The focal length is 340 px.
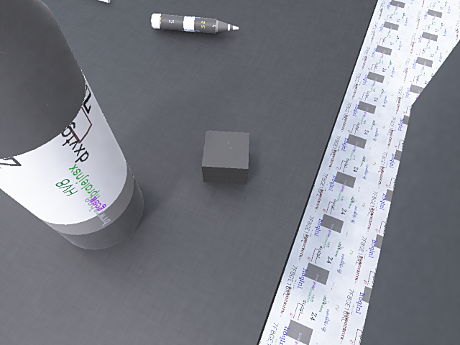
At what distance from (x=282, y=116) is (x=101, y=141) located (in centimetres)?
21.2

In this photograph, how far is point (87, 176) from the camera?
0.206 meters

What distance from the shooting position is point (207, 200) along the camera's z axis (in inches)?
12.50

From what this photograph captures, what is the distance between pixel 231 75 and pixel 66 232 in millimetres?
243

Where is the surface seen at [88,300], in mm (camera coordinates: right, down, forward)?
(-114, 103, 274)

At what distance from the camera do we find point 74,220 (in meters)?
0.235

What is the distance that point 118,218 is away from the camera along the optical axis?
26.6cm

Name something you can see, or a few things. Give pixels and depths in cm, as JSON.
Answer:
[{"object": "marker", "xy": [190, 24], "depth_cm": 41.5}]

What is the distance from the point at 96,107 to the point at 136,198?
106 millimetres

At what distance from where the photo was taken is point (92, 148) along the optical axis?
0.198 metres

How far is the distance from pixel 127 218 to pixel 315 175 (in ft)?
0.583

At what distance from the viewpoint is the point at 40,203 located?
0.677ft

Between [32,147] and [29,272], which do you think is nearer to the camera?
[32,147]

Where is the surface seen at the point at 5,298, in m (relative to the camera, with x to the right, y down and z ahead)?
(-0.180, 0.101, 0.274)

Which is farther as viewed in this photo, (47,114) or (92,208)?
(92,208)

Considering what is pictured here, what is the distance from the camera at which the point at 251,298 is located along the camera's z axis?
0.906 ft

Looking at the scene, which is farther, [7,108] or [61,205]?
[61,205]

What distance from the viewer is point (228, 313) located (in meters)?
0.271
